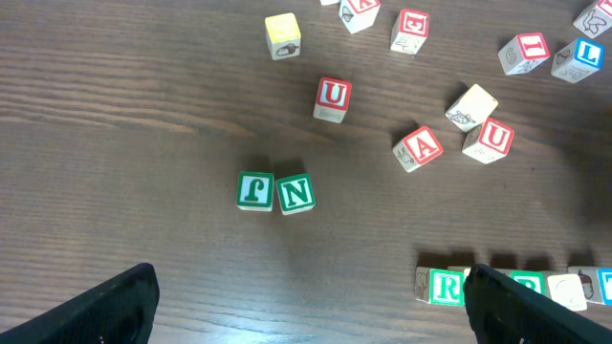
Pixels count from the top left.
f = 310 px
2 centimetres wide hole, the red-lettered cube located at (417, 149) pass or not no
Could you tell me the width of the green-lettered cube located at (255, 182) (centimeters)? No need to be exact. 3 centimetres
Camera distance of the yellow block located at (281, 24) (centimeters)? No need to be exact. 30 centimetres
